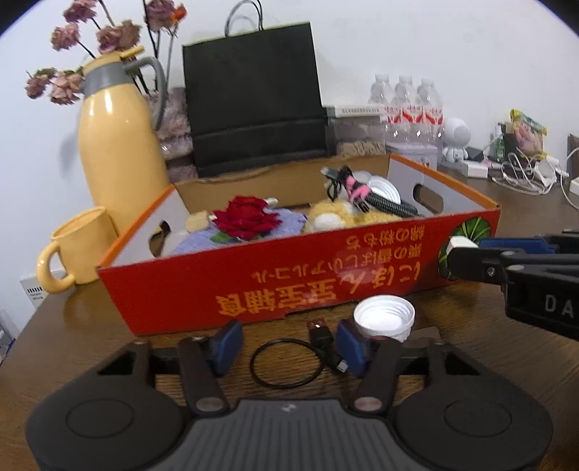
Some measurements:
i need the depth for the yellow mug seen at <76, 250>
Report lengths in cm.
26.6 cm.
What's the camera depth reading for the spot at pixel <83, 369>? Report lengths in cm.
16.8 cm.
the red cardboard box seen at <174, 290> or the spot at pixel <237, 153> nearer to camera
The red cardboard box seen at <174, 290>.
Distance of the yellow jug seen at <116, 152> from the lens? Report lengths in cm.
30.7 cm.
